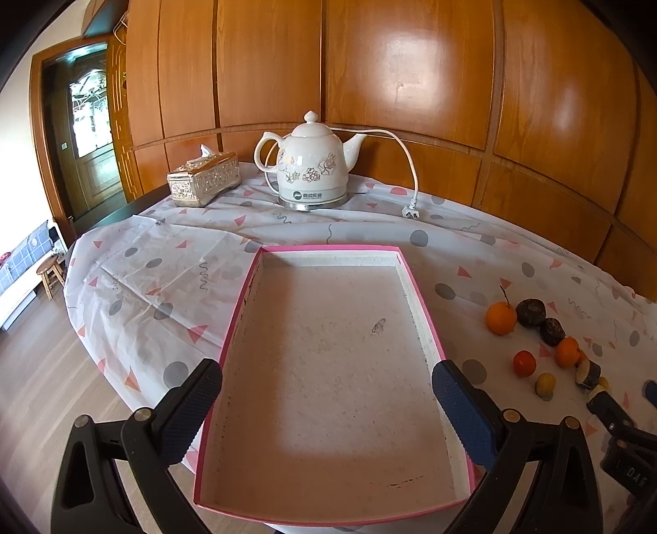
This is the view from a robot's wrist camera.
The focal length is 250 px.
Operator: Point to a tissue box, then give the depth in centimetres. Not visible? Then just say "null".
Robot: x=204, y=179, 50.2 centimeters
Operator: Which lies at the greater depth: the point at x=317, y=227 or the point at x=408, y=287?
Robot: the point at x=317, y=227
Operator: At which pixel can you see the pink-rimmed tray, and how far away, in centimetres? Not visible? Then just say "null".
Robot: x=420, y=307, 24.6 centimeters
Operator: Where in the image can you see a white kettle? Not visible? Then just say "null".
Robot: x=312, y=170
